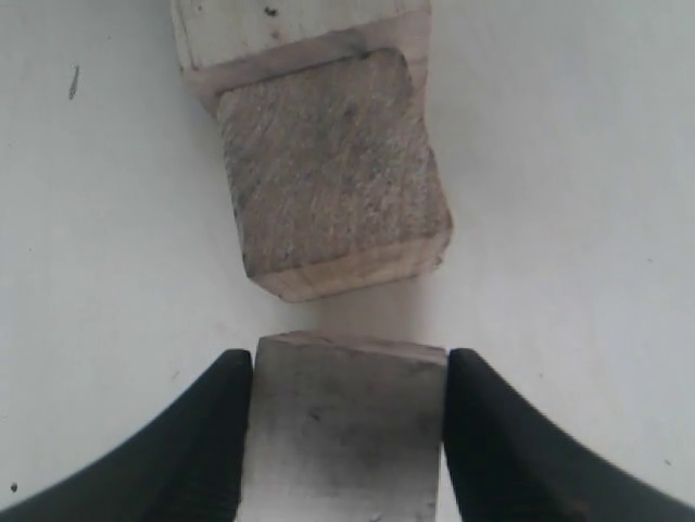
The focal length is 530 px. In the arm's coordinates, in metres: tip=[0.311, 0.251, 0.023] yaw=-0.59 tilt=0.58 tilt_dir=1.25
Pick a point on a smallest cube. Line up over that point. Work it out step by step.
Smallest cube: pixel (345, 440)
Spot straight below the gripper: (343, 382)
Gap right in the picture ≈ 0.003 m
Gap up in the picture ≈ -0.009 m
Picture right, in the arm's axes = (cos(yaw), sin(yaw)) = (cos(-0.59), sin(-0.59)) = (0.831, -0.556)
Picture up, in the arm's axes = (-sin(yaw), cos(yaw)) = (0.556, 0.831)
Move = gap right · picture right + gap up · picture up = 0.003 · (0.831, -0.556) + (-0.009) · (0.556, 0.831) = (-0.003, -0.009) m
Goal = tip + move = (0.311, 0.251) + (-0.003, -0.009) = (0.308, 0.242) m
Distance to move = √((-0.003)² + (-0.009)²) = 0.009 m
Already lined up (within 0.02 m)? 0.009 < 0.02, so yes
